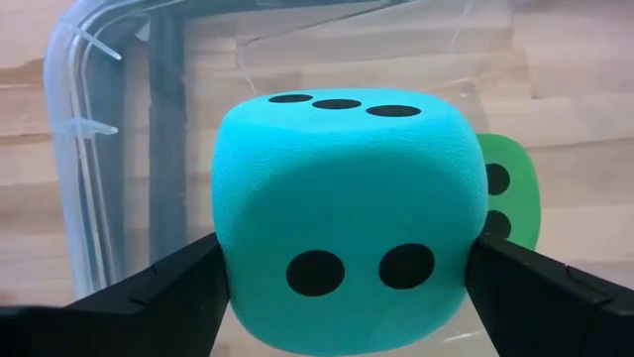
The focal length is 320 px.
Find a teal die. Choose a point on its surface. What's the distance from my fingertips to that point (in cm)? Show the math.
Where the fingertips would meet: at (349, 237), depth: about 11.0 cm
Teal die: at (346, 218), depth: about 8.1 cm
Ahead = object depth - fingertip depth = 8.1 - 11.0 = -2.9 cm
Right of the fingertips: about -0.4 cm
Down from the fingertips: about -1.0 cm
Total distance = sqrt(ahead^2 + right^2 + down^2) = sqrt((-2.9)^2 + (-0.4)^2 + (-1.0)^2) = 3.1 cm
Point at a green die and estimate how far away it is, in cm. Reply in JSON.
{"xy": [510, 193], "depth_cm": 16.8}
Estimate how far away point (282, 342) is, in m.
0.09
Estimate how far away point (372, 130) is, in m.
0.08
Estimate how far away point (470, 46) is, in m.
0.26
